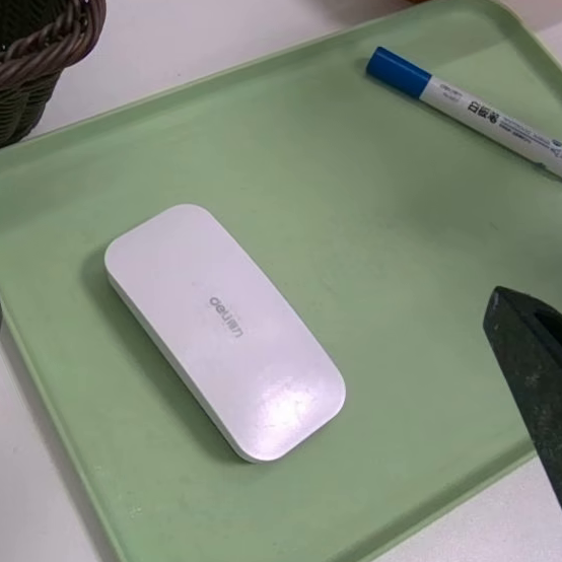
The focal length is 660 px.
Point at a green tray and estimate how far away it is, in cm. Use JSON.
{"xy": [392, 216], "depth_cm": 37.0}
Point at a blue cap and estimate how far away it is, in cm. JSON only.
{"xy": [392, 69], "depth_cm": 39.6}
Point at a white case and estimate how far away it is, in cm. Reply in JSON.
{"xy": [243, 351], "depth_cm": 29.6}
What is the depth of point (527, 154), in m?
0.388
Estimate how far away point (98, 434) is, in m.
0.307
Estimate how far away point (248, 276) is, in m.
0.312
